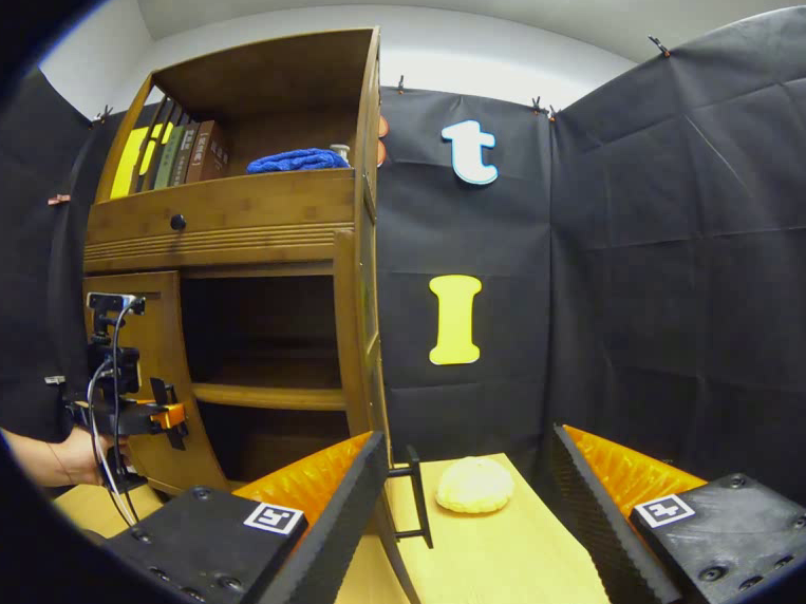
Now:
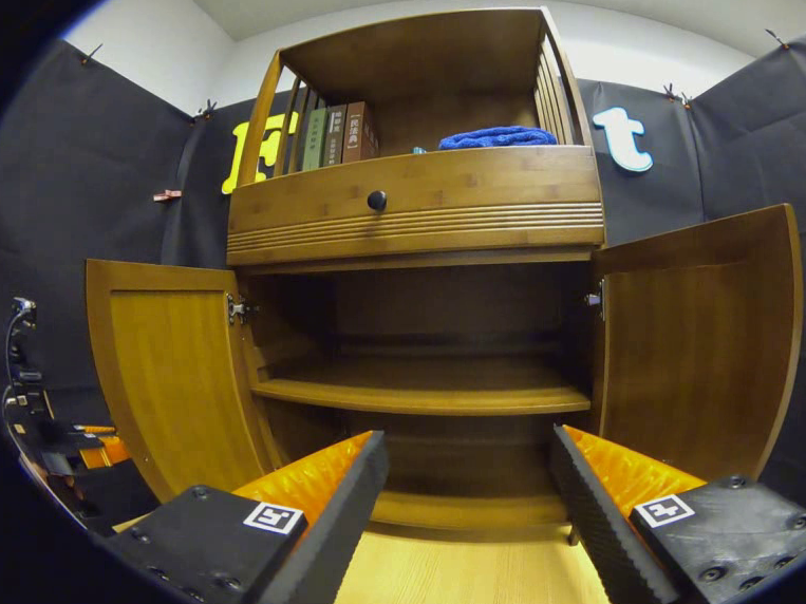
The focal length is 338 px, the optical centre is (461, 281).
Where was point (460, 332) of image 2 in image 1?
[284, 336]
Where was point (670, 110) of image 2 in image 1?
[532, 122]
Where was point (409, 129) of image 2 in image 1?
[257, 144]
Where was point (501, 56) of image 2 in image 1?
[340, 77]
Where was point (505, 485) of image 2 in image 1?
hidden
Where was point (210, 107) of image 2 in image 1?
[106, 112]
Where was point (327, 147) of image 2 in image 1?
[177, 163]
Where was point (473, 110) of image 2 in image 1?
[317, 126]
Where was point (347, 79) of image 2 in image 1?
[207, 97]
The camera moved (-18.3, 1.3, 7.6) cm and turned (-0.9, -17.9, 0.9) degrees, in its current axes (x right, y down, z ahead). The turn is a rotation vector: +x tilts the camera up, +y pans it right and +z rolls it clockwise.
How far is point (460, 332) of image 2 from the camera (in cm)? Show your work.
Same point in image 1: (284, 336)
Lens distortion: too large to triangulate
Depth: about 78.2 cm
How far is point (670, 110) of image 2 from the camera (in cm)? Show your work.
Same point in image 1: (532, 122)
Lens distortion: too large to triangulate
Depth: about 96.9 cm
